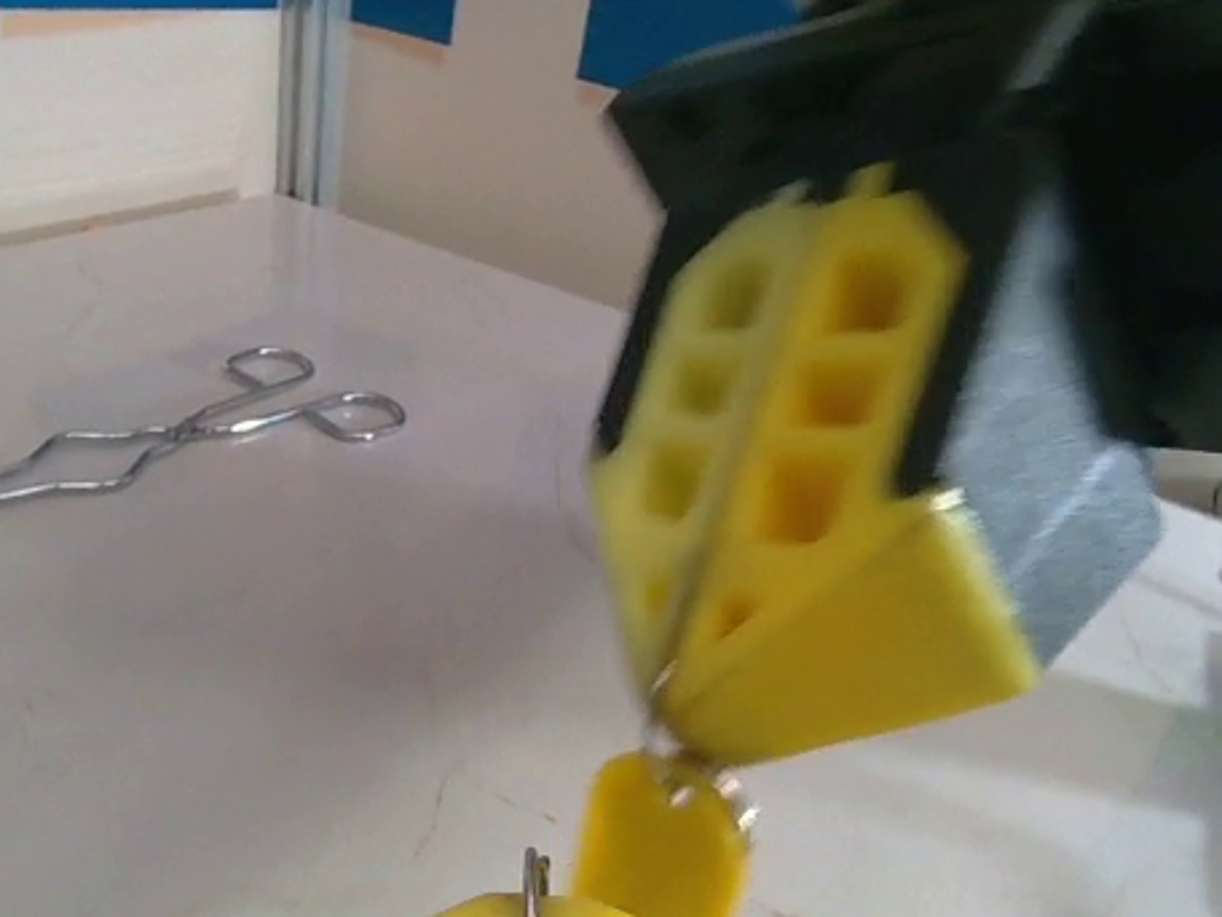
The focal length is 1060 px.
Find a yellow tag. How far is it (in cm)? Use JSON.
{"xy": [663, 856], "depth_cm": 11.8}
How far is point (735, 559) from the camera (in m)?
0.11
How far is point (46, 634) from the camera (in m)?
0.36
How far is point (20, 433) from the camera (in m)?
0.47
